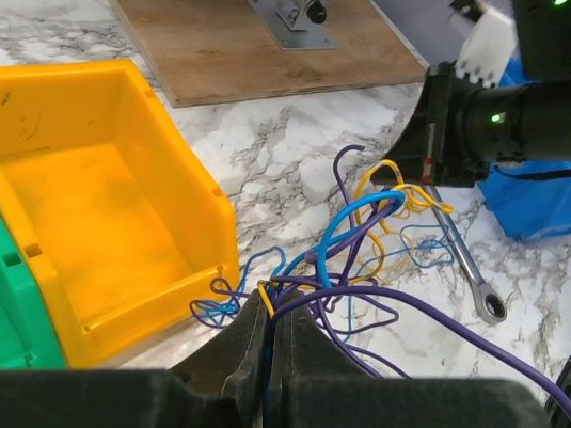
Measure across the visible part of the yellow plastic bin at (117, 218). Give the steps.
True size ≈ 18.1 cm
Edges: (42, 65), (169, 323)
Size in the image = √((169 − 42)² + (323 − 65)²) = 288 px
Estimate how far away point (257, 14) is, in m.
0.519
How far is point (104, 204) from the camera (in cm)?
31.8
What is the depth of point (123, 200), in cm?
32.7
